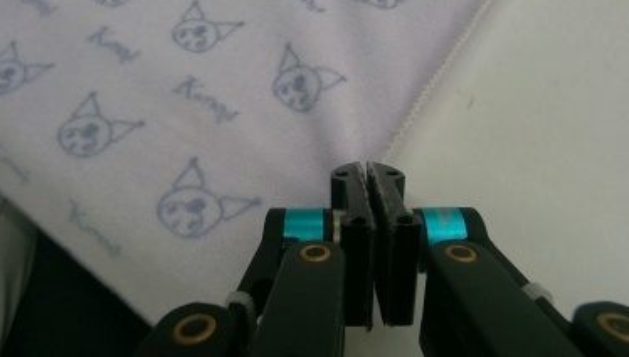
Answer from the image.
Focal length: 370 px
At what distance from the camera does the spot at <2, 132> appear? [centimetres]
I'd say 12.7 centimetres.

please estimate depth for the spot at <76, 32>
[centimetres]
The depth is 15.3 centimetres.

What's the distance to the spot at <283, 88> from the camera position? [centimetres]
Its depth is about 13.1 centimetres.

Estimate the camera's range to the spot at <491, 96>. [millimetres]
Approximately 129 millimetres.

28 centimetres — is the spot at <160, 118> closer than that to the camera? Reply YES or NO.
YES

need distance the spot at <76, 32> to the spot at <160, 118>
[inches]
I get 2.6 inches.

